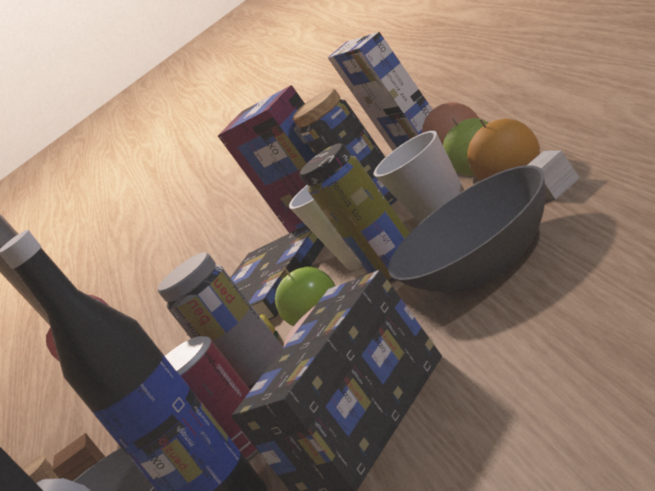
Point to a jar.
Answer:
(220, 316)

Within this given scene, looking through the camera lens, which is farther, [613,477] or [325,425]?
[325,425]

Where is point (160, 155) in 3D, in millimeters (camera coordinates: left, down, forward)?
(362, -194, 3095)

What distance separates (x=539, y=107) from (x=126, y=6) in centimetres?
315.0

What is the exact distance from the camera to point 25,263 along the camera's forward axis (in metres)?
1.15

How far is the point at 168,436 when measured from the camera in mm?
1177

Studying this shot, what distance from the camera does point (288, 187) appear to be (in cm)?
177.4

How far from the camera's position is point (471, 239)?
1.41m

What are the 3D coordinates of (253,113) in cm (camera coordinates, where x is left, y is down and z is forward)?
(9.1, -16.2, 175.4)

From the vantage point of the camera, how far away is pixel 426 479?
106.7cm

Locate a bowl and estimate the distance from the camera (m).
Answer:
(472, 230), 1.413 m

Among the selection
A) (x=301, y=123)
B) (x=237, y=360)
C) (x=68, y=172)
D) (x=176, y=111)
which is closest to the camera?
(x=237, y=360)

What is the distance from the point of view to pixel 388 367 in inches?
46.78

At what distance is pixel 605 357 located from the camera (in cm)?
105.6

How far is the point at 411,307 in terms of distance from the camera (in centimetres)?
138.9

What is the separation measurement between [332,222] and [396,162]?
0.13 m

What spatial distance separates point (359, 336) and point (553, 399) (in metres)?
0.19

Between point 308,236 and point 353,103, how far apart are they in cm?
64.6

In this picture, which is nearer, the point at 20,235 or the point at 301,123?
the point at 20,235
